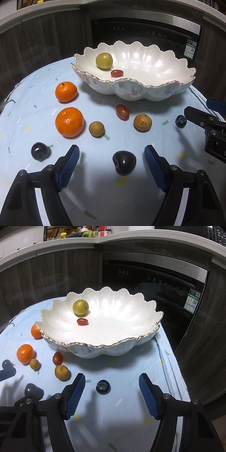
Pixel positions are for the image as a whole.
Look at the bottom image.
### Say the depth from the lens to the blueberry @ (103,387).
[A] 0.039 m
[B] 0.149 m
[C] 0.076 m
B

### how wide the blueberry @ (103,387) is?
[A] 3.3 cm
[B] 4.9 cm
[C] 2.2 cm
C

